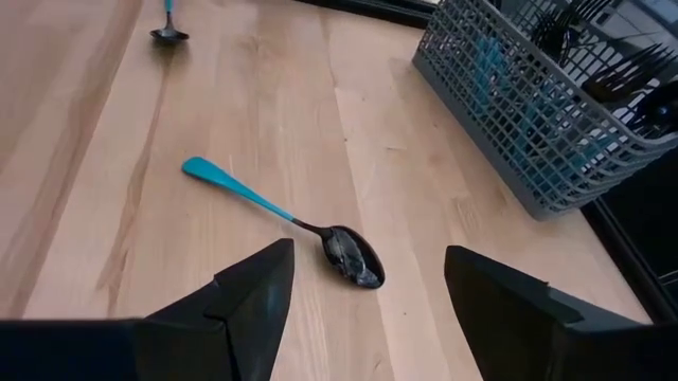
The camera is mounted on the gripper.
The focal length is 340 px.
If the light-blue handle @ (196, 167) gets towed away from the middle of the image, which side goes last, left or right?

right

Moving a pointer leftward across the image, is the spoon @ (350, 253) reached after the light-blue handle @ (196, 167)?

no

